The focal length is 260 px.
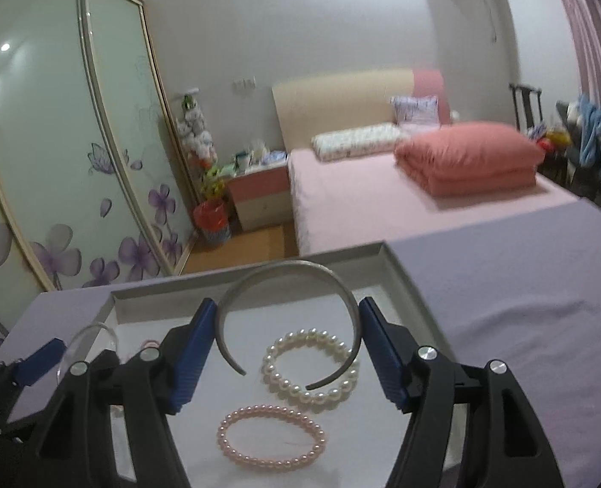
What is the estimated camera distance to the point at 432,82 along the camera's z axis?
168.8cm

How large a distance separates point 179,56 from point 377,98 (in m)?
1.633

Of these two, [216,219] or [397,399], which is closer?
[397,399]

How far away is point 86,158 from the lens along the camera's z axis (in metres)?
0.916

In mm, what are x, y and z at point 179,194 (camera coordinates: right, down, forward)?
(-952, -388, 1894)

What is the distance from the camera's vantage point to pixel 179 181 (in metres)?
1.932

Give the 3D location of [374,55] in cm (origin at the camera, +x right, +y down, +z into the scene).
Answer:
(61.8, -150.5, 165.0)

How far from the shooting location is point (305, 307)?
9.36 inches

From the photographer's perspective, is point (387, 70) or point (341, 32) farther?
point (387, 70)

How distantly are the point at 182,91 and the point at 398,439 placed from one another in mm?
2317

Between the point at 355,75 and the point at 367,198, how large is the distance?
1.265 m

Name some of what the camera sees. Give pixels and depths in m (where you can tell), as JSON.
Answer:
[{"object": "grey cuff", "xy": [285, 269], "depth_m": 0.132}, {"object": "pearl bracelet", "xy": [290, 344]}]

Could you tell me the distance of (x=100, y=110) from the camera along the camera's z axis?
0.971m

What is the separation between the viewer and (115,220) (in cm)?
113.4

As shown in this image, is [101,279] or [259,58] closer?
[101,279]

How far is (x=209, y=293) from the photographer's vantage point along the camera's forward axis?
255mm

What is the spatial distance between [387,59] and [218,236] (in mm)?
1974

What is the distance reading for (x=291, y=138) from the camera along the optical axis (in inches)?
75.55
